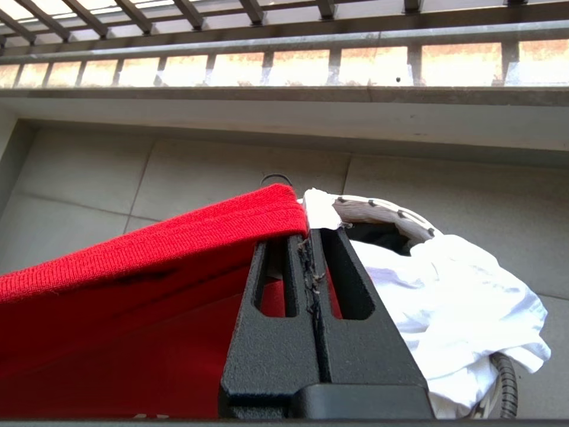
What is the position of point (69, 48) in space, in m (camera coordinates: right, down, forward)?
(-0.515, -0.396, 0.890)

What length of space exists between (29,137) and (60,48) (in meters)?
0.594

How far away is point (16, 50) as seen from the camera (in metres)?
0.972

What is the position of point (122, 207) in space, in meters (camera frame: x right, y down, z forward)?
(-0.480, -0.019, 1.117)

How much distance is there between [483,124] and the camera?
648 mm

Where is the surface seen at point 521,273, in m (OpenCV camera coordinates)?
(0.431, 0.110, 0.714)

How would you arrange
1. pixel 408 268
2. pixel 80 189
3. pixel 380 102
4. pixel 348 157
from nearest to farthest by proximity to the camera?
pixel 408 268 → pixel 380 102 → pixel 348 157 → pixel 80 189

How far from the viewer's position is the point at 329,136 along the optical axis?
0.833 metres

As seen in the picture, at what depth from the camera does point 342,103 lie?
0.684 m

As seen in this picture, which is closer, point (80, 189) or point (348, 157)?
point (348, 157)

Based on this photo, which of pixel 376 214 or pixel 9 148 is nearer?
pixel 376 214

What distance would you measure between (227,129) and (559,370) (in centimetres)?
81.3

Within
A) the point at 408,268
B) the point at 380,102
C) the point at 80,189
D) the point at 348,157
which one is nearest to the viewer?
the point at 408,268

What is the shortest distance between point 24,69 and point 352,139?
902 mm

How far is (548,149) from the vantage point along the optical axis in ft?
2.204

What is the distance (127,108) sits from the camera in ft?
3.169

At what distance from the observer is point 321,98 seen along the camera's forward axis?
0.681 m

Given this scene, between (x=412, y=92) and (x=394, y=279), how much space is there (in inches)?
12.29

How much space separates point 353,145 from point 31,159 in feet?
3.879

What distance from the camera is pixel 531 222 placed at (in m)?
0.729

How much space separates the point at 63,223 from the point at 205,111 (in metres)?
0.680

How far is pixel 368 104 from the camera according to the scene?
0.668 metres

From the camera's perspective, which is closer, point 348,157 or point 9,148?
point 348,157
